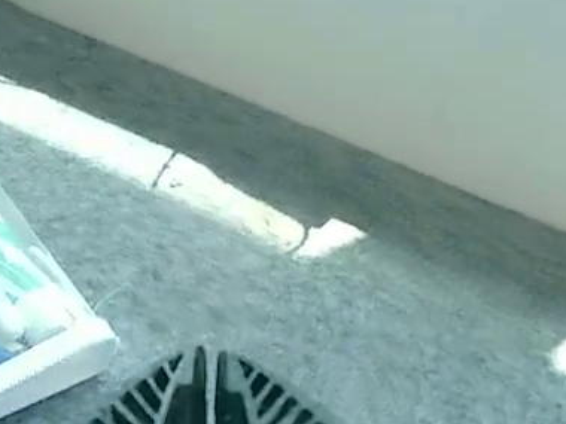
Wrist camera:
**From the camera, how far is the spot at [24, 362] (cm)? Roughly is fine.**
about 25 centimetres

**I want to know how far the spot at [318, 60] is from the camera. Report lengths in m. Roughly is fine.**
about 0.47 metres

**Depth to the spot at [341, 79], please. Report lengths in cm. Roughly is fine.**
about 48 centimetres

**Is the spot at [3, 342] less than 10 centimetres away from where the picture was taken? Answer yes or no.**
no

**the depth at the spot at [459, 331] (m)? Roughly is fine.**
about 0.37 metres

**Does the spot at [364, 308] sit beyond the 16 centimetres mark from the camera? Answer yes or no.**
yes

